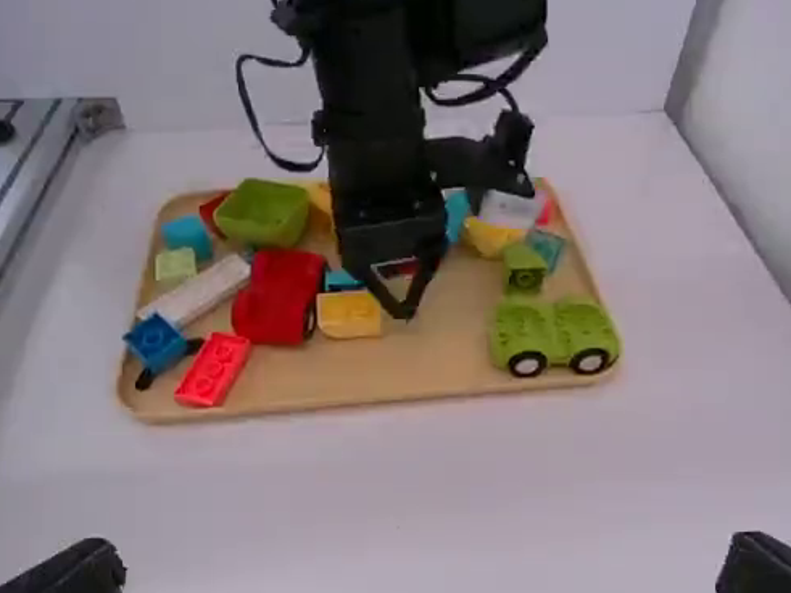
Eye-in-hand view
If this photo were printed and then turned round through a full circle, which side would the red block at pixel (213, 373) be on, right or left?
left
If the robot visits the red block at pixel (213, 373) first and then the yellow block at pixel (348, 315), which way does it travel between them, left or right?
right
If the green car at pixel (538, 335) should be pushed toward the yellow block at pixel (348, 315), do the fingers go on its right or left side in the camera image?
right
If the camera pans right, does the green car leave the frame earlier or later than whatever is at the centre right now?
later
